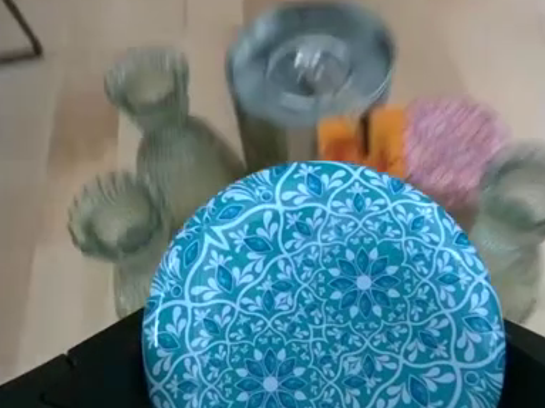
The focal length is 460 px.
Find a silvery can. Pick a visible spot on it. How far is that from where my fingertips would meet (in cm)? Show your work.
Where the fingertips would meet: pixel (310, 319), depth ≈ 11.0 cm
Silvery can: pixel (309, 66), depth ≈ 20.5 cm
Forward = object depth − fingertip depth = 20.5 − 11.0 = 9.5 cm
Right of the fingertips ≈ 0.9 cm
Down from the fingertips ≈ -9.6 cm
Straight-line distance = √(forward² + right² + down²) = √(9.5² + 0.9² + (-9.6)²) = 13.5 cm
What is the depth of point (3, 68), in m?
0.358
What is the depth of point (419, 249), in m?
0.077
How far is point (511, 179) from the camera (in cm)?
16.9
